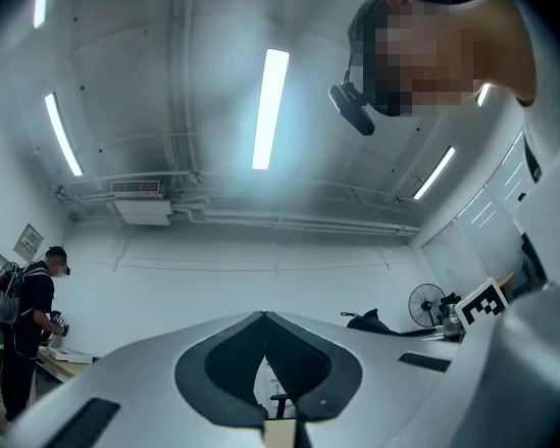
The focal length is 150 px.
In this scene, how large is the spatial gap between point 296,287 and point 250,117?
8.408 feet

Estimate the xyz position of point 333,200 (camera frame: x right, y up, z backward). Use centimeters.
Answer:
(116.3, 52.1, -330.3)

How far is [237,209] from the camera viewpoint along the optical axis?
215.3 centimetres

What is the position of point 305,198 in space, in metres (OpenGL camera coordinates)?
(0.531, 0.533, -3.180)

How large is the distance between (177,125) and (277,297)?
2.850 m

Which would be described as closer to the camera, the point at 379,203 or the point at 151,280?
the point at 151,280

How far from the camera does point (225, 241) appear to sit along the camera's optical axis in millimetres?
2504

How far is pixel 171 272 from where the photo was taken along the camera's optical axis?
6.249 ft

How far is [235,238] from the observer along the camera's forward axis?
2.588m

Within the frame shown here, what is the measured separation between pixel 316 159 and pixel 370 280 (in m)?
2.473

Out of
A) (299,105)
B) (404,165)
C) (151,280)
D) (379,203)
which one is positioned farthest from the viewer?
(379,203)

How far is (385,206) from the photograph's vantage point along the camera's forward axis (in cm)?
346.3

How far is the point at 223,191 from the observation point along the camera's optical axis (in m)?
2.374

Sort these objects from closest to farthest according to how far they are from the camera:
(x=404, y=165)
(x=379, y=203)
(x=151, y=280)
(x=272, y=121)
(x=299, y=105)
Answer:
(x=272, y=121) < (x=151, y=280) < (x=299, y=105) < (x=404, y=165) < (x=379, y=203)

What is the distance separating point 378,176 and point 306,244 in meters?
2.387

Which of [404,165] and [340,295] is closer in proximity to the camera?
[340,295]

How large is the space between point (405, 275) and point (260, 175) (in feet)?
12.371

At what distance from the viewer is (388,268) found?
113.62 inches

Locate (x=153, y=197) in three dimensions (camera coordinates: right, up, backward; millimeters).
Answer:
(-1815, 419, -1809)

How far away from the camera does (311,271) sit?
245.0 centimetres

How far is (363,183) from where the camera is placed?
332.5cm

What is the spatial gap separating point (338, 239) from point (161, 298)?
10.777ft
